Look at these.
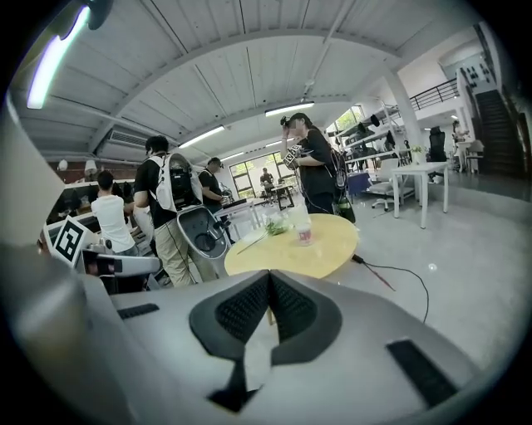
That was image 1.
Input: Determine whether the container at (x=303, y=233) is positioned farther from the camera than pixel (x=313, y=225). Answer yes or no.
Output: no
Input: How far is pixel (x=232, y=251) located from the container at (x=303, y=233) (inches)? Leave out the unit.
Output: 14.0
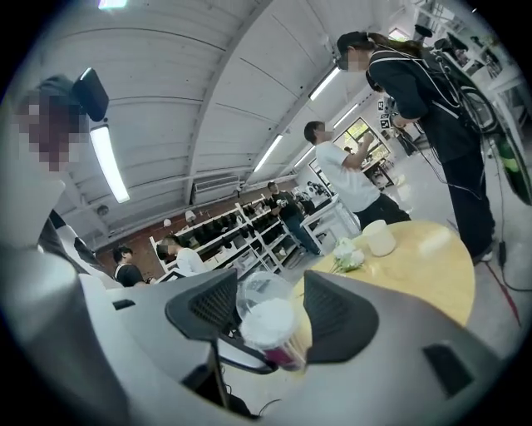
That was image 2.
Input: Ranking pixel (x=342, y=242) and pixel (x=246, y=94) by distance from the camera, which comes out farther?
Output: pixel (x=246, y=94)
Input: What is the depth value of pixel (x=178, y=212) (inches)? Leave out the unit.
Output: 103.6
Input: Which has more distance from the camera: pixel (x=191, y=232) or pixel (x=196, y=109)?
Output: pixel (x=191, y=232)
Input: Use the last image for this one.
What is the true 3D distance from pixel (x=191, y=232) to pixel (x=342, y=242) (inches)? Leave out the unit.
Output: 98.3
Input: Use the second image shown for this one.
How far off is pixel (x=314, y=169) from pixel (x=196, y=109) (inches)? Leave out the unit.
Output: 161.4
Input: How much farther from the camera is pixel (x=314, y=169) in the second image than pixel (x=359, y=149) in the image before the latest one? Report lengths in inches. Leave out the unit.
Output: 71.2
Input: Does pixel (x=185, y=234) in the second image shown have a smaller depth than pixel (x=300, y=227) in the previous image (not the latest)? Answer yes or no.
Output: no
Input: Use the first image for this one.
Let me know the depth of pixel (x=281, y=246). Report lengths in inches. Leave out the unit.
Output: 20.0
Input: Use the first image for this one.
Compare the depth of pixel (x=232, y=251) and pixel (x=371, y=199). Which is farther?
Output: pixel (x=371, y=199)
